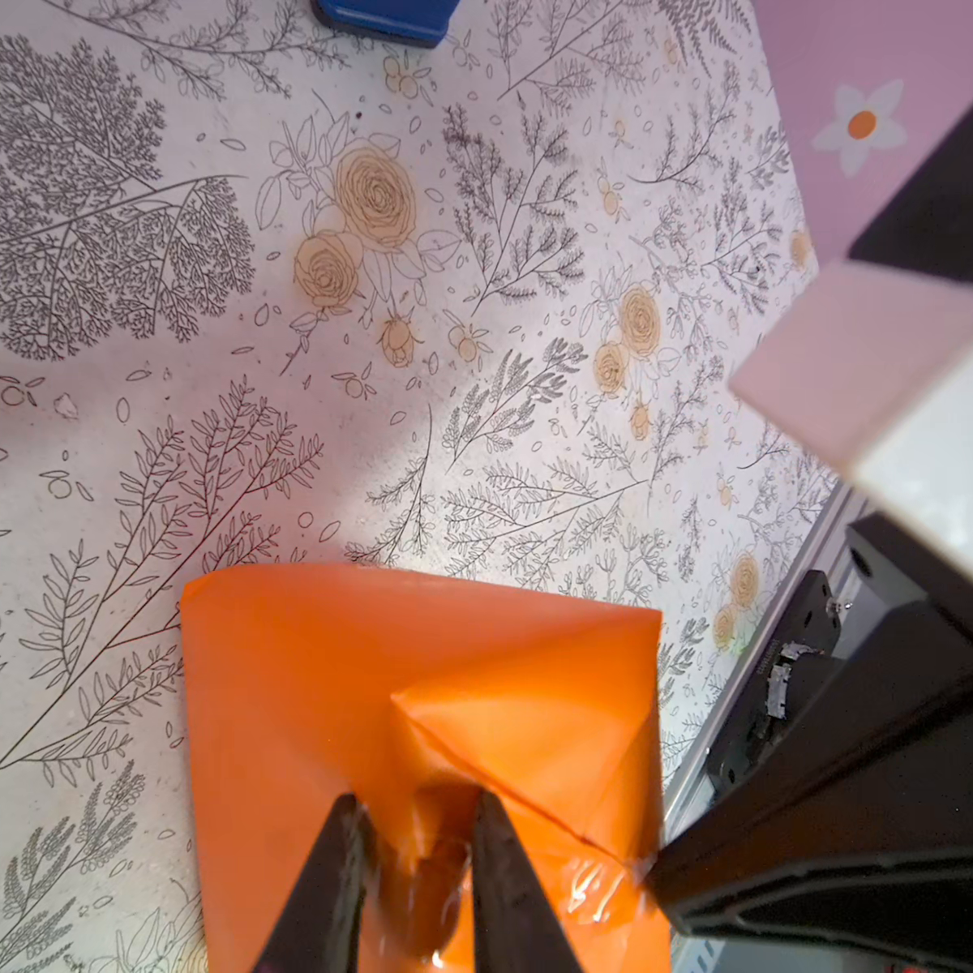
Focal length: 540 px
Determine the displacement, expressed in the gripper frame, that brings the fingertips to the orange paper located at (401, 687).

Left 0.2 centimetres, up 2.1 centimetres, forward 0.9 centimetres

